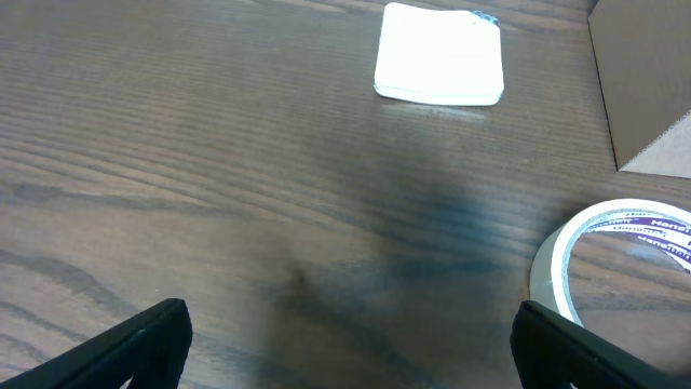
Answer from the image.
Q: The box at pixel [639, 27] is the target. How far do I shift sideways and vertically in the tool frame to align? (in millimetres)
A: Right: 162 mm, up: 71 mm.
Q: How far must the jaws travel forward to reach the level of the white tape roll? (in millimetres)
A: Approx. 72 mm.
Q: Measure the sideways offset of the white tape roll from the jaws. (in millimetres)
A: Right: 144 mm.
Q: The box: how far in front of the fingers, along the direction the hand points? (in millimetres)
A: Approx. 144 mm.
